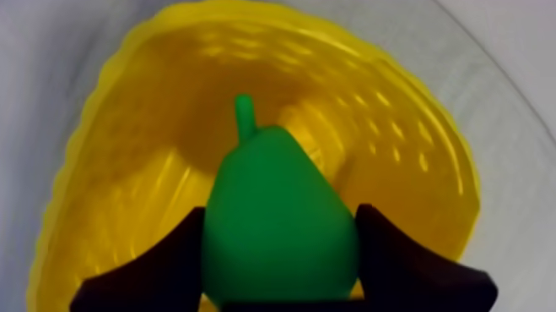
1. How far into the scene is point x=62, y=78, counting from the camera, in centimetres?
~22.8 centimetres
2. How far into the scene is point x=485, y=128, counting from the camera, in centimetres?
~27.9 centimetres
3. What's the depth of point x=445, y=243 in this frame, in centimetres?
~14.9 centimetres
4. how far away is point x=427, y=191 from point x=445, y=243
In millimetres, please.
~32 millimetres
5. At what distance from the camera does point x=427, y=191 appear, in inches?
~6.5 inches
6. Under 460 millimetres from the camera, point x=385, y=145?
yes
